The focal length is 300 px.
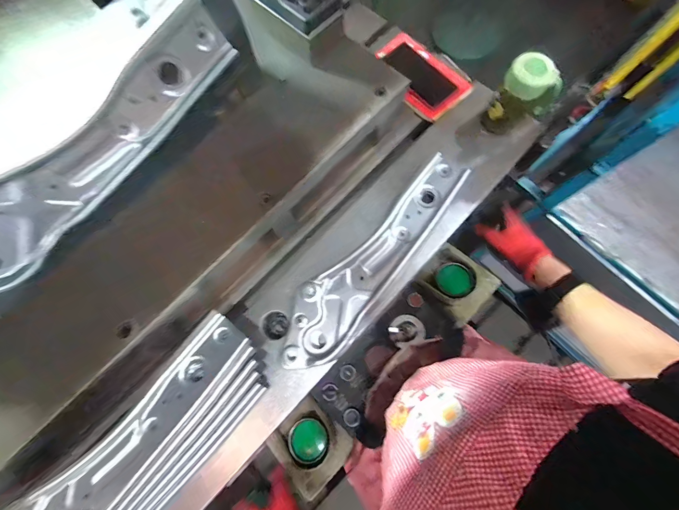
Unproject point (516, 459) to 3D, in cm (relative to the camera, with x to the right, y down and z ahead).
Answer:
(11.6, 13.4, 19.9)

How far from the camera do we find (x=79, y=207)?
0.376 metres

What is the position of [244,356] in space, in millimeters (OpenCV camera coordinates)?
(-136, 145, 433)

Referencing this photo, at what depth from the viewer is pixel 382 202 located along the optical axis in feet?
1.934

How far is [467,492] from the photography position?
20.5 cm

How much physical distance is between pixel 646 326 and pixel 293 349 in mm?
448

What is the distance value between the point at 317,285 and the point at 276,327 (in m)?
0.134

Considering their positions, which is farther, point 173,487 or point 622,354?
point 173,487

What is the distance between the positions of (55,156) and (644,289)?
1.175 m

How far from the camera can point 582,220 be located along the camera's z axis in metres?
0.828

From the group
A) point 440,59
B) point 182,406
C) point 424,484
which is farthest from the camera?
point 440,59

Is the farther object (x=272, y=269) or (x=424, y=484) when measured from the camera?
(x=272, y=269)

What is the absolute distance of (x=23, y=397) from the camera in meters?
0.468

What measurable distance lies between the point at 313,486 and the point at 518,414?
19.48 inches

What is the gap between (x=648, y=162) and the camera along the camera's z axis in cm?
83.3

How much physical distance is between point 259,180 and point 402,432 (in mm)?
434

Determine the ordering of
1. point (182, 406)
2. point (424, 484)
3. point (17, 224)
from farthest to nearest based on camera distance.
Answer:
point (182, 406)
point (17, 224)
point (424, 484)

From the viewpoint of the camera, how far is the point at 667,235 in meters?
0.798

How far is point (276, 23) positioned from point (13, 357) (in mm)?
670

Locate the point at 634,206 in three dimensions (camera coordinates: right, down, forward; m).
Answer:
(0.791, -0.131, 0.814)

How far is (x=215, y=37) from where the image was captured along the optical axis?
0.367 meters

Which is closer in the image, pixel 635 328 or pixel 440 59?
pixel 635 328

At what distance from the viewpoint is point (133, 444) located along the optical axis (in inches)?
15.99
